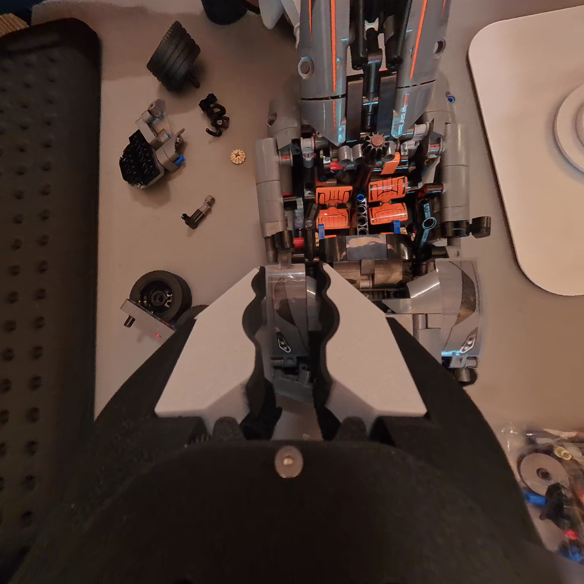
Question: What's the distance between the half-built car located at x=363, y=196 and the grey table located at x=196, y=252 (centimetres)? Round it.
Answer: Roughly 14 cm in a straight line.

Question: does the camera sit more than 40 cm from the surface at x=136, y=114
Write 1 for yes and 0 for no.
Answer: 0

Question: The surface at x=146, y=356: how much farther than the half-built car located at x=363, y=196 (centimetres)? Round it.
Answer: I'd say 3 cm.

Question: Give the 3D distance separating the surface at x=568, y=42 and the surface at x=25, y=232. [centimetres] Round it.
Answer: Estimated: 45 cm.

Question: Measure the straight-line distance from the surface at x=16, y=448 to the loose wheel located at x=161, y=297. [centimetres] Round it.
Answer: That's roughly 14 cm.

